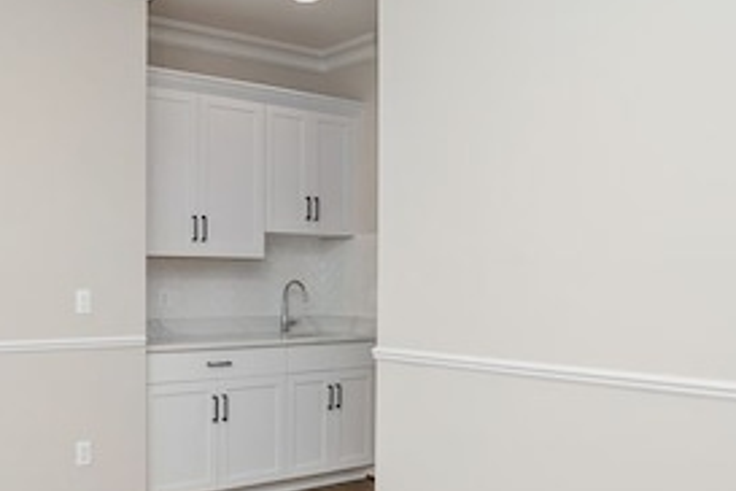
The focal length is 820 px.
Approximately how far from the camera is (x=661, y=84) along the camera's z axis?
2.72 m

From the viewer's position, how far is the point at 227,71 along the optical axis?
5.37 metres

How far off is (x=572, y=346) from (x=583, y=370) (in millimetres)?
91

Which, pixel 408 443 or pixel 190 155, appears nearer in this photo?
pixel 408 443

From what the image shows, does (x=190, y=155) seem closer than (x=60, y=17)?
No

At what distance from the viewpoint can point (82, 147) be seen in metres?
3.87

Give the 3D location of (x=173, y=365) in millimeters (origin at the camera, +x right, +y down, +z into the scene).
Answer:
(-1042, 640, 4227)

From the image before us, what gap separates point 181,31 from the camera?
5067 mm

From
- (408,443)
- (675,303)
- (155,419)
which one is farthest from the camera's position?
(155,419)

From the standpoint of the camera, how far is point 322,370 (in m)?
4.91

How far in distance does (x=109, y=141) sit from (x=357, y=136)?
6.68 feet

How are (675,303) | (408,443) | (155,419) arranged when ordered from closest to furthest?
(675,303) < (408,443) < (155,419)

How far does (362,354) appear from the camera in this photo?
5112mm

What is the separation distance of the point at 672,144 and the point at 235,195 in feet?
9.12

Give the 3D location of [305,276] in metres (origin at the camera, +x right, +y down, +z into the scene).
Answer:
(-0.46, 0.22, 5.76)

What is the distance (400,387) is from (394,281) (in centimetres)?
45

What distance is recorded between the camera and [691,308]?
103 inches

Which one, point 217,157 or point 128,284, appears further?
point 217,157

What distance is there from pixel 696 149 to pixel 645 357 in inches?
25.1

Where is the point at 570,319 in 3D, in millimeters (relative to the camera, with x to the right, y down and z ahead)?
(659, 259, 2907)

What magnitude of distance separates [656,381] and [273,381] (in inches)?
97.0

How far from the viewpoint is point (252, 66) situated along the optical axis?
554 cm

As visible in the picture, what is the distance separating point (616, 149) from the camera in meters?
2.82
